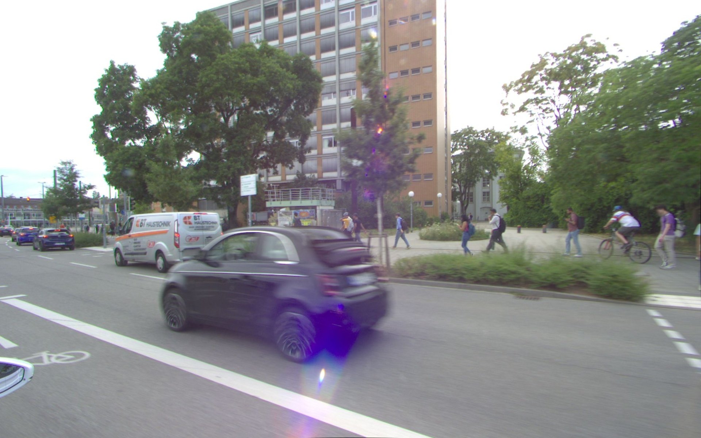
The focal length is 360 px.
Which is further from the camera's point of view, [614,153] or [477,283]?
[614,153]

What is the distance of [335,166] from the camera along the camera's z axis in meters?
56.0

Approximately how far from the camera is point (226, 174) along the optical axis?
2993 centimetres

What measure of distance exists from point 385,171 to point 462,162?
69.2m

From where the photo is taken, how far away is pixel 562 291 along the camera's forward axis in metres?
7.88

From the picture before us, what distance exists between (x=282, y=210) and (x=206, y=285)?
21760mm

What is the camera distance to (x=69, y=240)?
23.2 m

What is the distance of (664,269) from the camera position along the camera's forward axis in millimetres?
9820

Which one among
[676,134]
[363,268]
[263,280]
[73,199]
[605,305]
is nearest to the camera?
[363,268]

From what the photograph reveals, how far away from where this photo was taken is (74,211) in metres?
29.4

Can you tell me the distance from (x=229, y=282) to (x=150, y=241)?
9.34 metres

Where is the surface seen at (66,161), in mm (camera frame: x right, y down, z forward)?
(-23571, -5081, 29688)

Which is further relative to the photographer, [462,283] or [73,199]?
[73,199]

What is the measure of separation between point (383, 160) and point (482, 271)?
409 centimetres

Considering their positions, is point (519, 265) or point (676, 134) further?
point (676, 134)

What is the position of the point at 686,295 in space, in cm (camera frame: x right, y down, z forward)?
(689, 137, 736)

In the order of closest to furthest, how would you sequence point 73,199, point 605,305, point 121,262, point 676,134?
point 605,305 → point 676,134 → point 121,262 → point 73,199

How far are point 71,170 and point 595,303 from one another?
37033 mm

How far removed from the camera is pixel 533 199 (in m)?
37.4

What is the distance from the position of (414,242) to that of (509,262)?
37.5 feet

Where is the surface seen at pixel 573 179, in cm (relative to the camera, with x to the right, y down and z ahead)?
(872, -177, 1408)

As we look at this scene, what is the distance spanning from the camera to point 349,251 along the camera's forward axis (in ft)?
13.1

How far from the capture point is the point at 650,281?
7.52 m
